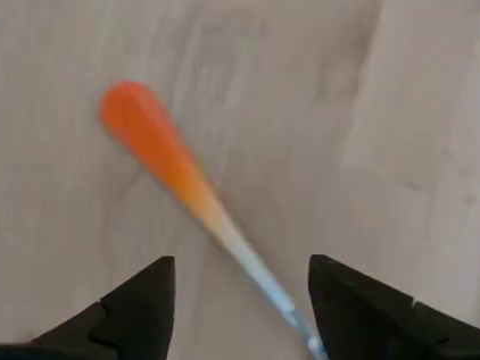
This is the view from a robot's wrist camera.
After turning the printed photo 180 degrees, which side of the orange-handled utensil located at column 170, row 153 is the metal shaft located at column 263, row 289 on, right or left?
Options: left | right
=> left
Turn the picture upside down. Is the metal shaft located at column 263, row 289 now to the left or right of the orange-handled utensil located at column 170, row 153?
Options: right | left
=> left
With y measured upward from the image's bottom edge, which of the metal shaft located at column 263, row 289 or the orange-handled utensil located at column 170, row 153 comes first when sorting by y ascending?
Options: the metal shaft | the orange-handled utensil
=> the metal shaft
